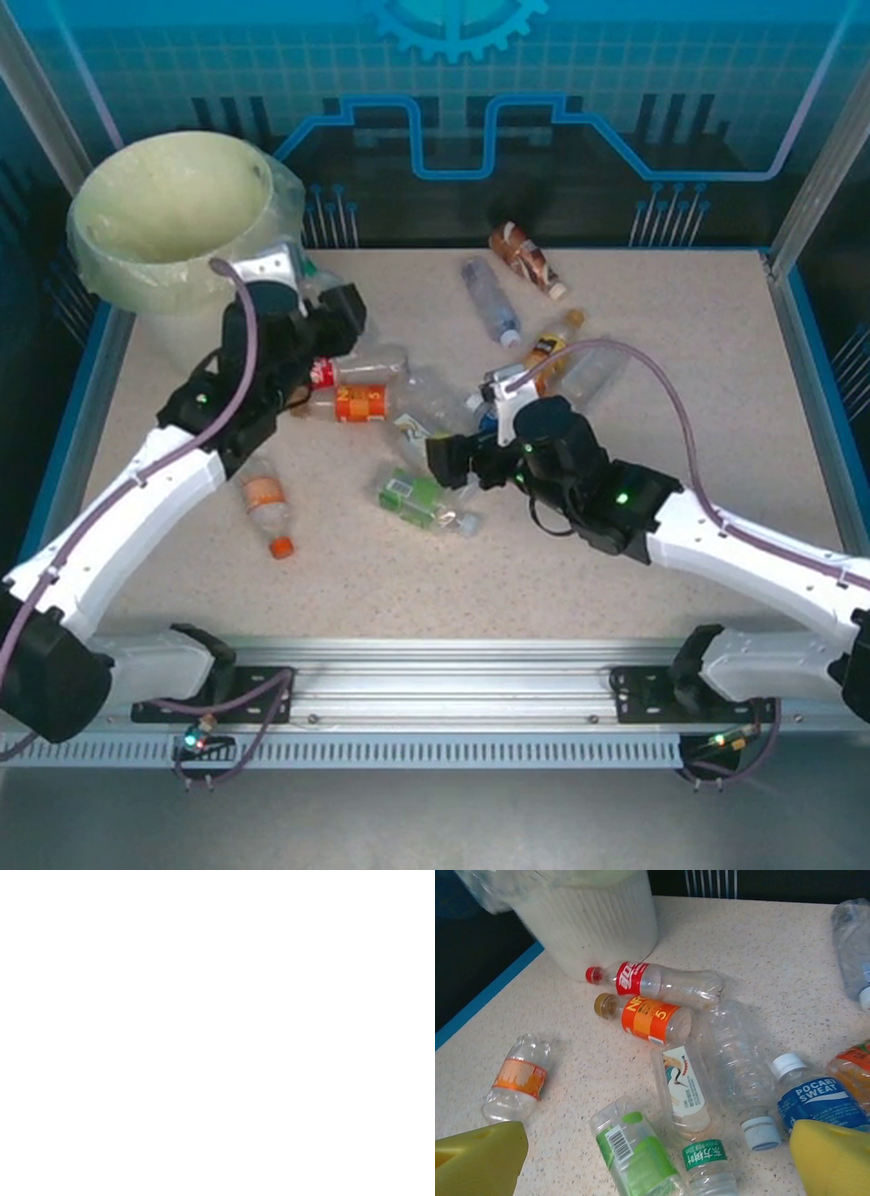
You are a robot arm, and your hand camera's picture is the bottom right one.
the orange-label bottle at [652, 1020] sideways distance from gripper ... 0.3cm to the left
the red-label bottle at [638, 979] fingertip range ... 31.8cm
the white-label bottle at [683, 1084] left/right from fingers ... 2.8cm to the right
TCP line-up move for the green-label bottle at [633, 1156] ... 2.0cm to the left, 13.3cm down
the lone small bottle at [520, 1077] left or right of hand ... left
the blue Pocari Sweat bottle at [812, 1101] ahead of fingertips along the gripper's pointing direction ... 10.9cm
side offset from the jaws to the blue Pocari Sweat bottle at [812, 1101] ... 13.3cm to the right
